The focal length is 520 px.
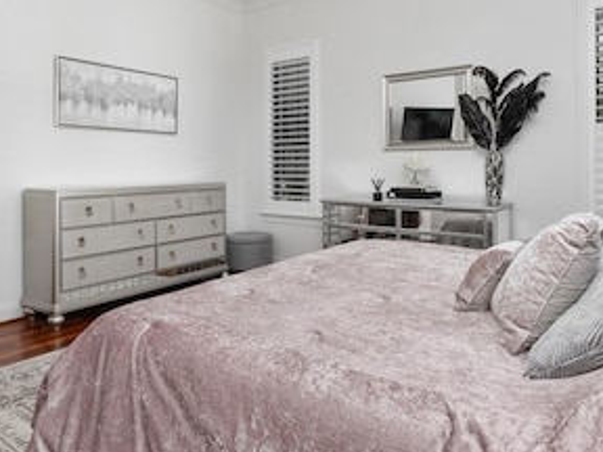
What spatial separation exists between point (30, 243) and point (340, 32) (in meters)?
3.14

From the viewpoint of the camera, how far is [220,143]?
211 inches

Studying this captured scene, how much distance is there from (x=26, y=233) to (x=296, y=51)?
2886 millimetres

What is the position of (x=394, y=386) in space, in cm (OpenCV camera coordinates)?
(19, 30, 105)

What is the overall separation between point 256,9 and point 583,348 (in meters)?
5.04

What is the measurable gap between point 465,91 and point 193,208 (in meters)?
2.55

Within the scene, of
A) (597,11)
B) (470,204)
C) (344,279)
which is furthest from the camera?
(470,204)

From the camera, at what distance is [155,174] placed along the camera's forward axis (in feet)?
15.7

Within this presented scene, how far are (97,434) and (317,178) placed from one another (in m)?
3.74

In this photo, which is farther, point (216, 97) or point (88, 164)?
point (216, 97)

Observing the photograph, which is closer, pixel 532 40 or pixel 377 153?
pixel 532 40

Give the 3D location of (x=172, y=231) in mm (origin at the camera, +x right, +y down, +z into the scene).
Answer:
(-1090, 7, 4491)

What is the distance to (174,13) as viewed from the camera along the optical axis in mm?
4729

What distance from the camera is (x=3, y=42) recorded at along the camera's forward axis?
363cm

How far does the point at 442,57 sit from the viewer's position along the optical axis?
13.4ft

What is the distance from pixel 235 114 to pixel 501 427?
495cm

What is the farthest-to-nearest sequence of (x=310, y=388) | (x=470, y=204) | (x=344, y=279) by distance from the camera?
(x=470, y=204), (x=344, y=279), (x=310, y=388)

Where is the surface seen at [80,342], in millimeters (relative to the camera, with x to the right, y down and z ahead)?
(-668, 337, 1654)

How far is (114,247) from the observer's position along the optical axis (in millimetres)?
4028

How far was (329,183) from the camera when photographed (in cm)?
493

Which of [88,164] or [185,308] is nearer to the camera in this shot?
[185,308]

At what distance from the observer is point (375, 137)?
180 inches

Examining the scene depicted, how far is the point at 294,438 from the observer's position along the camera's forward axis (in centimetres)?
109
